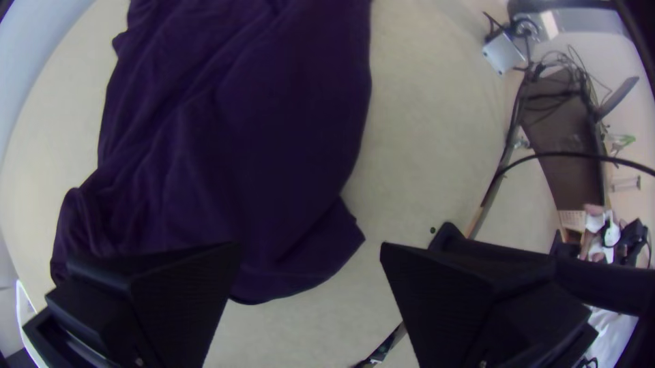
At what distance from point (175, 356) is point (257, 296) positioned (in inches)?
6.06

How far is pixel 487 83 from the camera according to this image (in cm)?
25.3

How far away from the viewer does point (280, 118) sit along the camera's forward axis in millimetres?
201

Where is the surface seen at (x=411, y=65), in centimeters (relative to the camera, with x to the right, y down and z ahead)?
(12.2, -14.8, 23.7)

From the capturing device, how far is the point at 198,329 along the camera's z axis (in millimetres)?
65

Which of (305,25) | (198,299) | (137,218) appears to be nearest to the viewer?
(198,299)

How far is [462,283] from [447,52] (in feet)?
1.070

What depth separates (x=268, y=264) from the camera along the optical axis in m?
0.190

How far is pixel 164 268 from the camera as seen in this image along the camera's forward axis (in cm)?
5.0

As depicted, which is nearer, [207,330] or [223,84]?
[207,330]

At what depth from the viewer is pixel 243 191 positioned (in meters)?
0.194

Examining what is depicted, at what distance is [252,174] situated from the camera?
0.644ft

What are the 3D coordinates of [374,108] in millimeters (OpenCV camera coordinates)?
(66, -84, 229)

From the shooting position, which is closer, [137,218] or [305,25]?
[137,218]

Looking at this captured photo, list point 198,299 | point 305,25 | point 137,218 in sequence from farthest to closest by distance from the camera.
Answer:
point 305,25, point 137,218, point 198,299

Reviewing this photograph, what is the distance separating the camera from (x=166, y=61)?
0.616 feet

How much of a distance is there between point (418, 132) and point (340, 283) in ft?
0.589

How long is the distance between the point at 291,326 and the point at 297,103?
217mm

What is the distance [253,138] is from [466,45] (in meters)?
0.344

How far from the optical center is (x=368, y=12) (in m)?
0.228

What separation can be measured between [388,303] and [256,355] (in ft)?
0.507

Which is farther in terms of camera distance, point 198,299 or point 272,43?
point 272,43

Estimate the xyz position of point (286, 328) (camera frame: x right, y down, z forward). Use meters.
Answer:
(-0.025, 0.143, 0.210)
